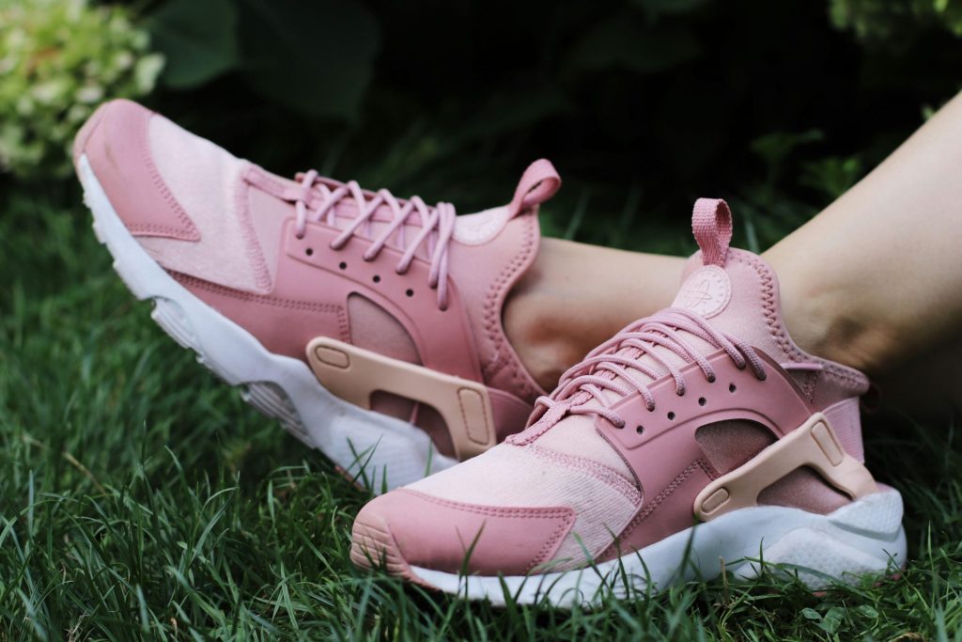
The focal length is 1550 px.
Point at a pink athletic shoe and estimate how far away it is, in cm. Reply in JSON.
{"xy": [659, 461], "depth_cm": 71.1}
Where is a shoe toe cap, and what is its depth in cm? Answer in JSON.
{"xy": [455, 535], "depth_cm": 67.5}
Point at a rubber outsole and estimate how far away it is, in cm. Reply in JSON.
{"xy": [686, 555], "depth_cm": 66.8}
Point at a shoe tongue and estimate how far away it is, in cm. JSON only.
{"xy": [706, 296], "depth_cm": 74.4}
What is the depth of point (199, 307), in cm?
82.1
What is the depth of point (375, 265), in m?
0.823
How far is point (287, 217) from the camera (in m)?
0.839
